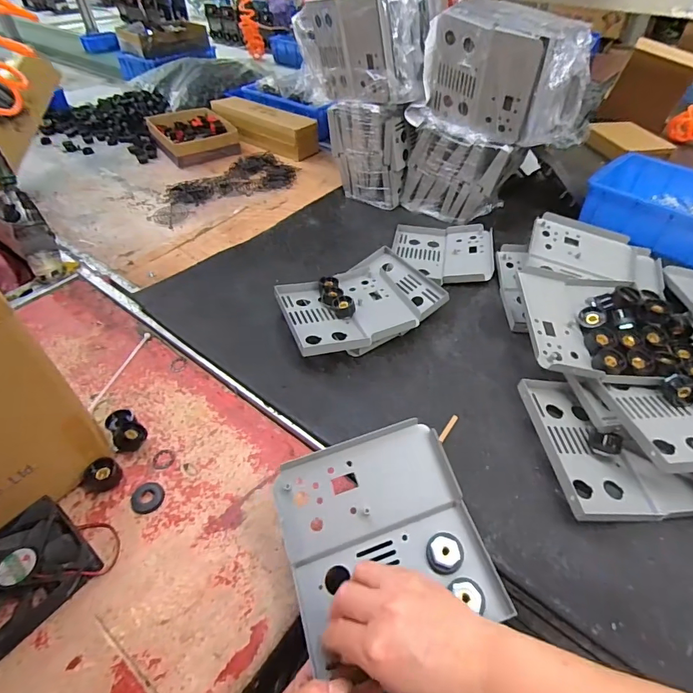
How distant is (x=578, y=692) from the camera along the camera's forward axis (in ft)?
0.85

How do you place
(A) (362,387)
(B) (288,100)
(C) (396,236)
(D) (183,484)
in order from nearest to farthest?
(D) (183,484) → (A) (362,387) → (C) (396,236) → (B) (288,100)

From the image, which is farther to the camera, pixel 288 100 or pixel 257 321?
pixel 288 100

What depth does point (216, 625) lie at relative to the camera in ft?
1.31

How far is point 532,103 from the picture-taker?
2.006ft

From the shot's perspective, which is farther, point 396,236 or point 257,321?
point 396,236

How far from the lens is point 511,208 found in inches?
32.98

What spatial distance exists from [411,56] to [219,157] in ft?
1.87

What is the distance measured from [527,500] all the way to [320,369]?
0.910 feet

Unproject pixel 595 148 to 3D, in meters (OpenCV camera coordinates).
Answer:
(0.619, -0.493, 1.013)

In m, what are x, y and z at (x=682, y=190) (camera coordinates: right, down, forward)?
(0.654, -0.305, 0.789)

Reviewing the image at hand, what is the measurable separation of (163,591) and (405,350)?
367mm

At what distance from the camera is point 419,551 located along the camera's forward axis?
0.38m

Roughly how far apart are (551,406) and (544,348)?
68 millimetres

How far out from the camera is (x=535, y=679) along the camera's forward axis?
26.8 centimetres

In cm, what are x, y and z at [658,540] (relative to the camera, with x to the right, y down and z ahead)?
(29.0, 17.9, 40.0)

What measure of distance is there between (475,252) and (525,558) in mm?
480

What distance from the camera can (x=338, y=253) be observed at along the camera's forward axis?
0.76m

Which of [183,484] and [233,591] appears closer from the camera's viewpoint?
[233,591]

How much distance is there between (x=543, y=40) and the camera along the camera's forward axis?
547mm

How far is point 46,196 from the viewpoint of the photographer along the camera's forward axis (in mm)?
901

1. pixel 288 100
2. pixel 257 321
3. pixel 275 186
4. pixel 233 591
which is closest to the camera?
pixel 233 591

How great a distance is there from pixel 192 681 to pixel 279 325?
0.39 m
